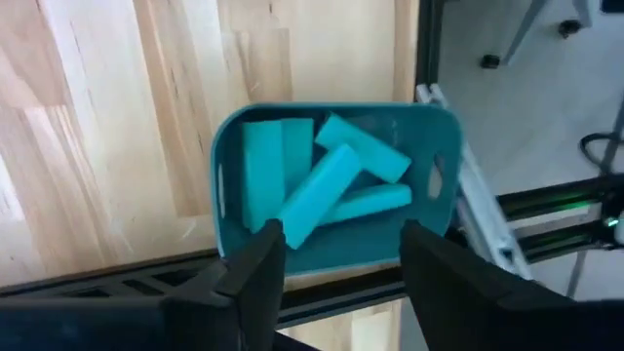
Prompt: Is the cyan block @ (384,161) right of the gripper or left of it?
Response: Should be right.

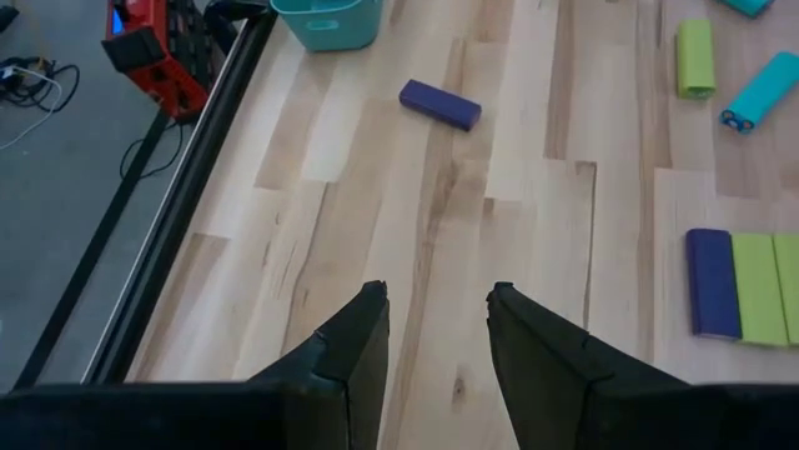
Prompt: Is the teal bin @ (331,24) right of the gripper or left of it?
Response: Should be left.

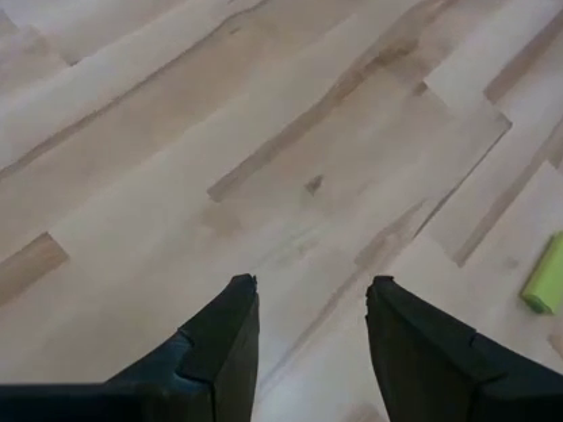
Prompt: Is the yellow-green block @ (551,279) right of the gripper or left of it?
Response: Should be right.

